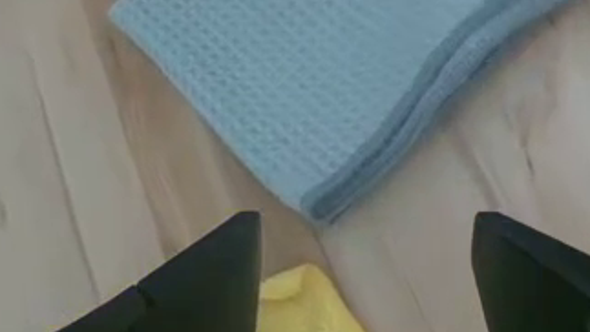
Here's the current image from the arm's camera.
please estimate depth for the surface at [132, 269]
about 31.6 centimeters
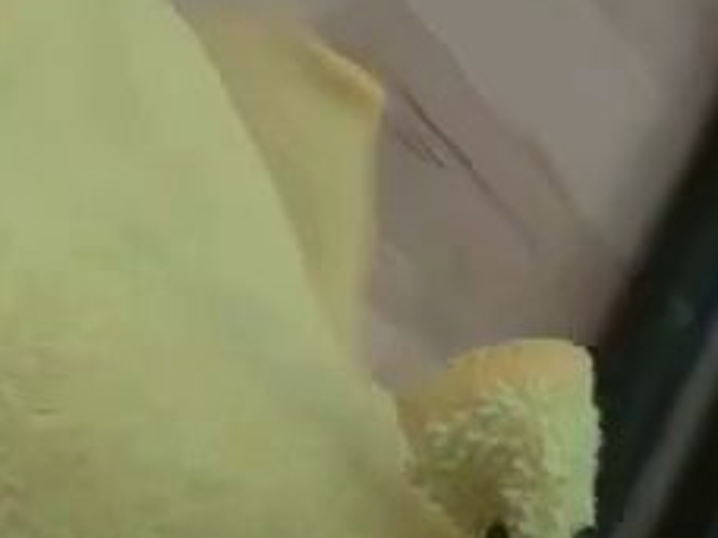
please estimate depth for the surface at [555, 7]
about 25.1 centimeters
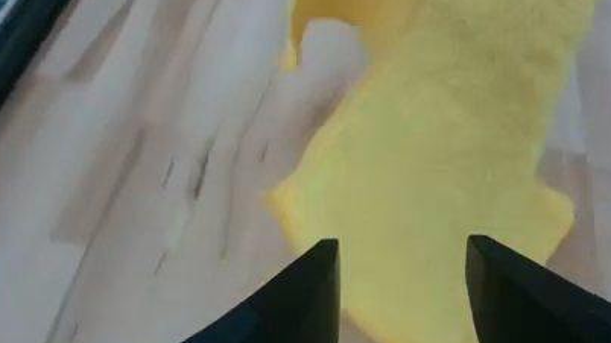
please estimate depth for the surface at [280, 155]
about 33.2 centimeters
